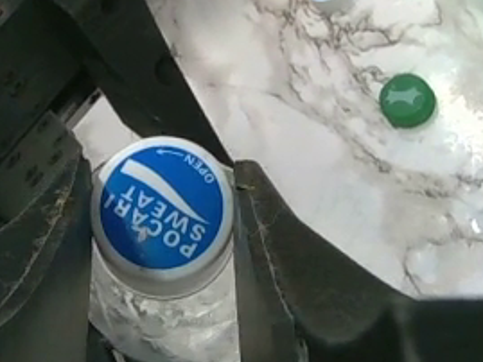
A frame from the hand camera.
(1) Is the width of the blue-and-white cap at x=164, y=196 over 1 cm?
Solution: yes
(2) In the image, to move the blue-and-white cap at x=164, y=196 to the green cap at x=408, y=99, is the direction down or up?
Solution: up
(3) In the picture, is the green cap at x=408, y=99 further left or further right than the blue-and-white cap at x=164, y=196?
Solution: right
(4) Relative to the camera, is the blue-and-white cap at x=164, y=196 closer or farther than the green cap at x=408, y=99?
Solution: closer
